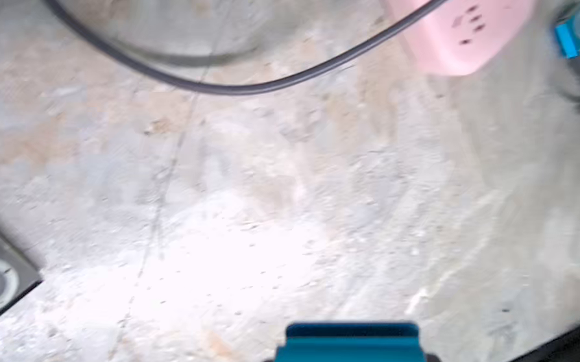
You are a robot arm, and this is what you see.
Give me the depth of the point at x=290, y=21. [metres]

Around 0.238 m.

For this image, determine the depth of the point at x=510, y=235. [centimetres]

Around 34.8 cm.

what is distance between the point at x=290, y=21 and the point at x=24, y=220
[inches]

Around 6.1 in.

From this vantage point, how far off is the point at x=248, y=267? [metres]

Around 0.263 m.

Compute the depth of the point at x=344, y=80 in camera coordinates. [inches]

Around 10.2 in.

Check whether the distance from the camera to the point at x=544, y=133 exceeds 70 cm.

No.

